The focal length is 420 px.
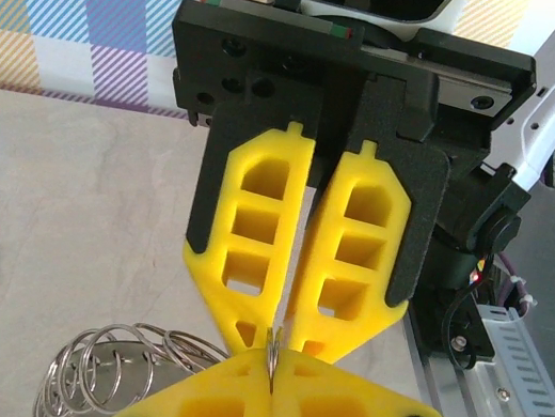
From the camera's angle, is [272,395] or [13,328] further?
[13,328]

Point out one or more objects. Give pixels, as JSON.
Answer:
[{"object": "keyring", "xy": [109, 368]}]

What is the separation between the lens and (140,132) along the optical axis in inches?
23.55

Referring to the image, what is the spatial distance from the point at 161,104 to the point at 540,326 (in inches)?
23.77

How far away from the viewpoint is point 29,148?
525 mm

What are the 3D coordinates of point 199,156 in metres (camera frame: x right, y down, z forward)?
(-0.107, -0.071, 0.573)

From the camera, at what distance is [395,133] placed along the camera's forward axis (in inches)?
4.10

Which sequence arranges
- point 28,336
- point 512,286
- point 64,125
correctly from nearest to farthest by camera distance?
1. point 28,336
2. point 512,286
3. point 64,125

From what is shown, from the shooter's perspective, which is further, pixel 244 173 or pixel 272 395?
pixel 244 173

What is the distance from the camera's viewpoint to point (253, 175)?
4.16 inches

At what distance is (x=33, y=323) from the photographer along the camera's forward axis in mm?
336

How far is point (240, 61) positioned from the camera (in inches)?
4.48

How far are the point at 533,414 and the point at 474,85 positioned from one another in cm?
34.5

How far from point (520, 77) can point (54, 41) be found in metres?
0.695

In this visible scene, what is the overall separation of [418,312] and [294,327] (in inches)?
13.31

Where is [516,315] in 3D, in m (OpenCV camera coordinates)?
(0.247, 0.111, 0.434)

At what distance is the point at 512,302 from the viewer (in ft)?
1.474

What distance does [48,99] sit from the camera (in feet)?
2.060
